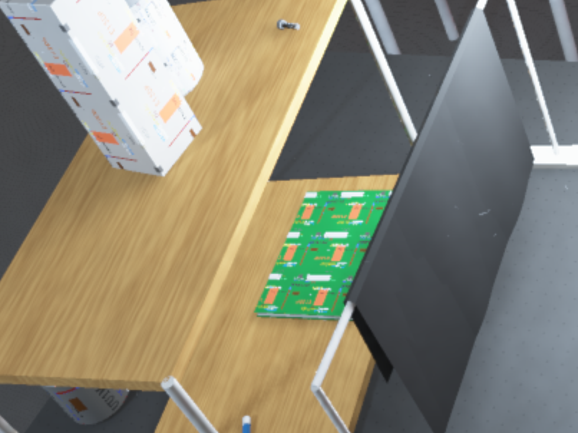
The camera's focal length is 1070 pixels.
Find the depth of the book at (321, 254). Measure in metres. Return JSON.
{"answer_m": 1.30}
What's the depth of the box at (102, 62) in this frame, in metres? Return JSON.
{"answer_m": 0.95}
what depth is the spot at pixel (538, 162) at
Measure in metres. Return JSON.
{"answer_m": 1.27}
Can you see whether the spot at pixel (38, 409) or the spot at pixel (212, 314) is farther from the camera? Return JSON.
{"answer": "spot at pixel (38, 409)"}
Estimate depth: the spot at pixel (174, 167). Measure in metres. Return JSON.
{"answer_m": 1.03}
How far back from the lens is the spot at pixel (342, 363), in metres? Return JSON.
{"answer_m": 1.18}
